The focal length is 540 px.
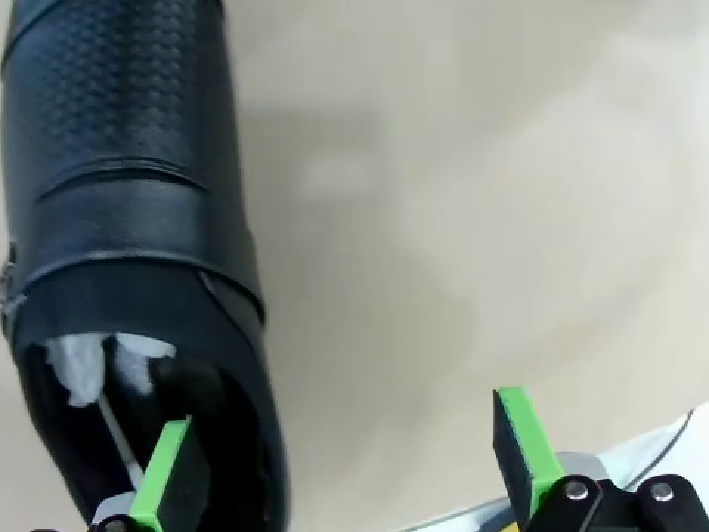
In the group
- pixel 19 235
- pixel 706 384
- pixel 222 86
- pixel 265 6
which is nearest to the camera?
pixel 19 235

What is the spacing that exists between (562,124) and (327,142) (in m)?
0.114

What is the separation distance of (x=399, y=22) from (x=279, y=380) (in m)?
0.160

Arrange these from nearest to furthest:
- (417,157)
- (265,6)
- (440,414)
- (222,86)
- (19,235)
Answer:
(19,235)
(222,86)
(265,6)
(417,157)
(440,414)

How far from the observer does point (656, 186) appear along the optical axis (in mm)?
258

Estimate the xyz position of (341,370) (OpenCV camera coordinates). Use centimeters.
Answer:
(-0.5, 4.6, 23.1)

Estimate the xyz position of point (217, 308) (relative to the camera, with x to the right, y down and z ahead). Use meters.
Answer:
(-0.032, 0.010, 0.121)

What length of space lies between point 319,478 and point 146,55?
0.640 ft

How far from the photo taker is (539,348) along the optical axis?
0.256 m

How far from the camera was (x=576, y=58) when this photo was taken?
9.13 inches

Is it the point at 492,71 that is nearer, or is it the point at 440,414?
the point at 492,71

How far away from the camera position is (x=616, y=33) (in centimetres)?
23.5

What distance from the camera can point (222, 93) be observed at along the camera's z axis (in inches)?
6.08

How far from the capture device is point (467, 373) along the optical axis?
0.248m

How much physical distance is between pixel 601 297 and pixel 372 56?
16.7cm

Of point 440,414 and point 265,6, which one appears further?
point 440,414

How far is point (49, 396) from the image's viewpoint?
133mm

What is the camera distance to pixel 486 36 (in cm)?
21.9

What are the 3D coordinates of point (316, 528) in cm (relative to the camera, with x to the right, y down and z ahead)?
(-1.8, 13.0, 24.5)

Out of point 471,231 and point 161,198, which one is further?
point 471,231

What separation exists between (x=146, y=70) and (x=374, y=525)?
232mm

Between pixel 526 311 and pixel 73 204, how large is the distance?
20.5cm

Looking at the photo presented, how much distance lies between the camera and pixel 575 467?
0.341 ft
